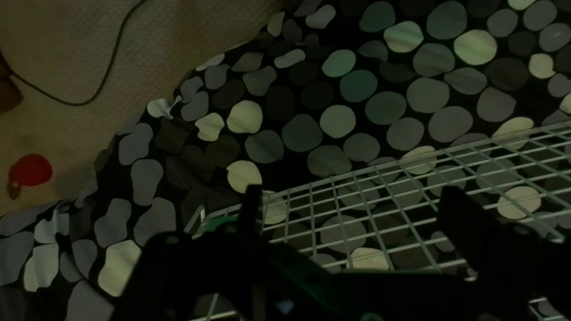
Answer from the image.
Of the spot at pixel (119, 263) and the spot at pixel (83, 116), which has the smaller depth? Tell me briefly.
It's the spot at pixel (119, 263).
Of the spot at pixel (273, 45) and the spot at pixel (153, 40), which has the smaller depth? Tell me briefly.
It's the spot at pixel (273, 45).
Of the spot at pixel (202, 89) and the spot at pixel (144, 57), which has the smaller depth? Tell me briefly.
It's the spot at pixel (202, 89).
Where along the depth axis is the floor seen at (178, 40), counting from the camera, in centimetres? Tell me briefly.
108.1 cm, roughly.
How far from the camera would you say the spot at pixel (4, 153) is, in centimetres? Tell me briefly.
That's 123.8 cm.
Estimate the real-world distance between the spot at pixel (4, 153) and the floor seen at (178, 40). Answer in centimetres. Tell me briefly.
Approximately 81.5 cm.
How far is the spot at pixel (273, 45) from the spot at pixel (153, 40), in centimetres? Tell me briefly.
Looks like 76.9 cm.
